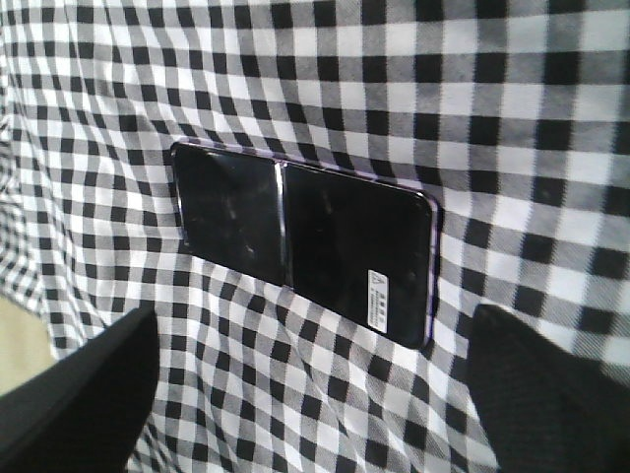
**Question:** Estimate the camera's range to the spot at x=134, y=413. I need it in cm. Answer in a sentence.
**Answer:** The spot at x=134, y=413 appears at a camera distance of 10.5 centimetres.

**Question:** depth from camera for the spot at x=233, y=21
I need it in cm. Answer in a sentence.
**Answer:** The spot at x=233, y=21 is at a depth of 21.6 centimetres.

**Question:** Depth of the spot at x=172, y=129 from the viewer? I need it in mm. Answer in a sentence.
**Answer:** The spot at x=172, y=129 sits 281 millimetres from the camera.

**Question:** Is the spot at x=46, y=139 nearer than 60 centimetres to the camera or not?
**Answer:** Yes

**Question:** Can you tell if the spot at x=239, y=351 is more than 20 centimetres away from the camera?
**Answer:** Yes

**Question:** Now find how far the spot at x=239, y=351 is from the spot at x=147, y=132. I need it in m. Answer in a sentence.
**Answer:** Measured point to point, the spot at x=147, y=132 and the spot at x=239, y=351 are 0.139 metres apart.

